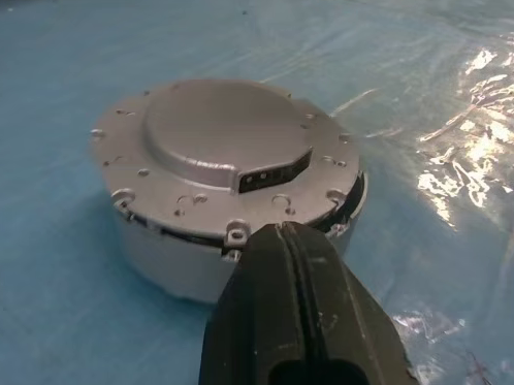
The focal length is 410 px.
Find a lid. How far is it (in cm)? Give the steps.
Location: (224, 138)
Endpoints: (97, 159), (358, 159)
Span in pixels = 358 - 97 = 261 px
Physical span ≈ 8.4 cm
Distance = focal length × physical span / span in pixels = 410 × 8.4 / 261 = 13.2 cm
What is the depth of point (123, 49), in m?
0.303
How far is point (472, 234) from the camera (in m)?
0.175
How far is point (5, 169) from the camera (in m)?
0.184
